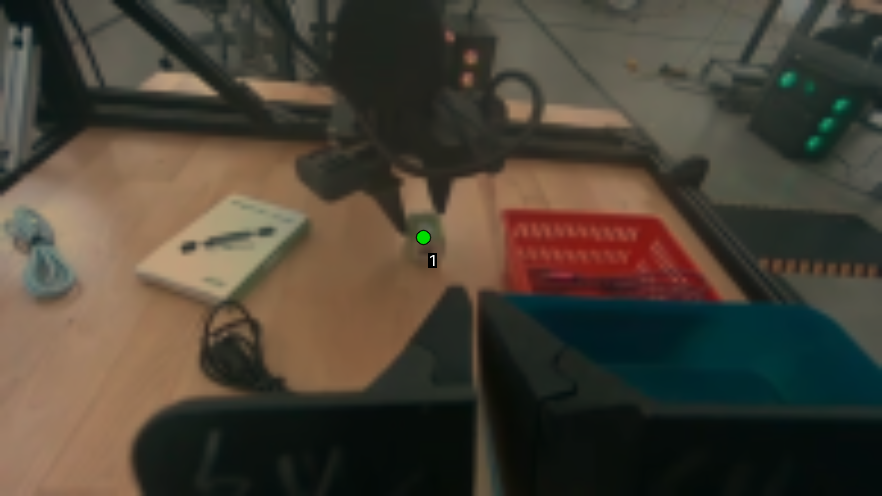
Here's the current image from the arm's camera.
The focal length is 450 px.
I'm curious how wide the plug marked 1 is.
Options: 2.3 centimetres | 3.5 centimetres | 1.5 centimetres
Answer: 3.5 centimetres
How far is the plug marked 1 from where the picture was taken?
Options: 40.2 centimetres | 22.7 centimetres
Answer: 40.2 centimetres
